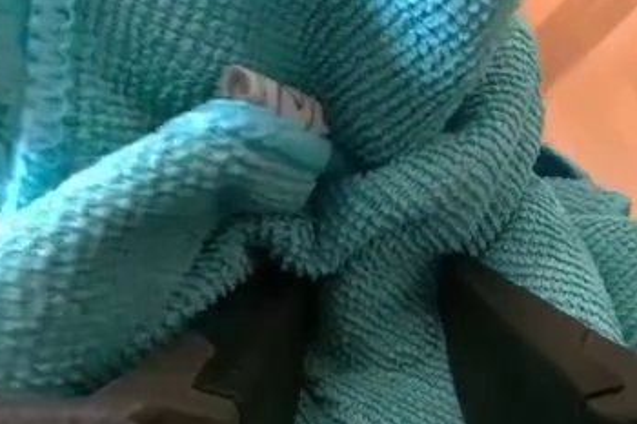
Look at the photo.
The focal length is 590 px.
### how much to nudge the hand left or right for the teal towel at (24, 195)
4.9 centimetres left

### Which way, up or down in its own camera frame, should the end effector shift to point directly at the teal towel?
up

